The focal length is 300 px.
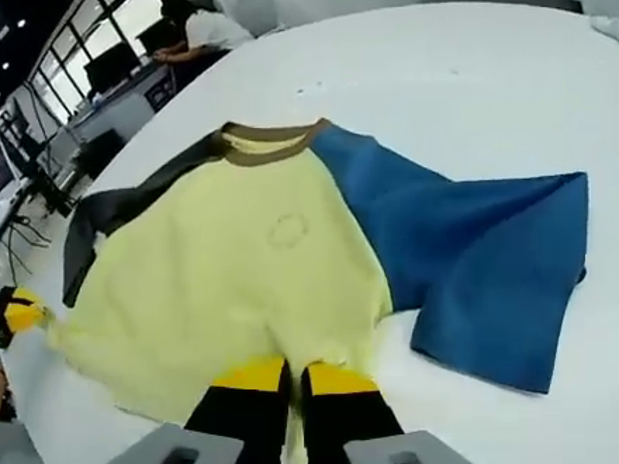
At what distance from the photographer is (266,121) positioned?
384 millimetres

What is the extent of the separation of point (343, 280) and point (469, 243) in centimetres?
8.2

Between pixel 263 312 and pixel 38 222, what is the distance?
5052mm

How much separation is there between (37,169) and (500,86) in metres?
1.024

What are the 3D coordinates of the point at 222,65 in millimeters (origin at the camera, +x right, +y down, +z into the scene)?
(-260, -516, 783)

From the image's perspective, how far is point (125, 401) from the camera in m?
0.173

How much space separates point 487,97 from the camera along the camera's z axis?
0.267 meters

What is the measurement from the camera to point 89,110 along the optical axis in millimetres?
2059

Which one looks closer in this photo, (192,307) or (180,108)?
(192,307)

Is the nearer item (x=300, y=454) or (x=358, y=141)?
(x=300, y=454)

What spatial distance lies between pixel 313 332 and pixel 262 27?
7.217ft

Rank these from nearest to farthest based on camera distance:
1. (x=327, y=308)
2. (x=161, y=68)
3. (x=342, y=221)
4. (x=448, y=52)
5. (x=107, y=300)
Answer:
(x=327, y=308) → (x=342, y=221) → (x=107, y=300) → (x=448, y=52) → (x=161, y=68)

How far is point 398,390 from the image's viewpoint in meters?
0.136

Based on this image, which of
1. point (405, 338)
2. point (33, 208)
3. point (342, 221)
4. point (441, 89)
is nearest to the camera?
point (405, 338)

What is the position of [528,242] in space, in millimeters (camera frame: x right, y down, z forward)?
(130, 7, 140)

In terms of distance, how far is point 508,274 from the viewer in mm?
140

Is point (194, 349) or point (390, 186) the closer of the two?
point (194, 349)

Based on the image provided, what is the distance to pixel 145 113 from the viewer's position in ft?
5.866

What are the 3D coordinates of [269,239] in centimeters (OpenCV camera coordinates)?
(-3.1, 0.6, 23.3)

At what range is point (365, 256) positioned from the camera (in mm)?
186

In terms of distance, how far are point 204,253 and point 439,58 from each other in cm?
42.0

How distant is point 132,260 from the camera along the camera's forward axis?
0.916 feet

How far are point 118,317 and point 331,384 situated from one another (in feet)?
0.788
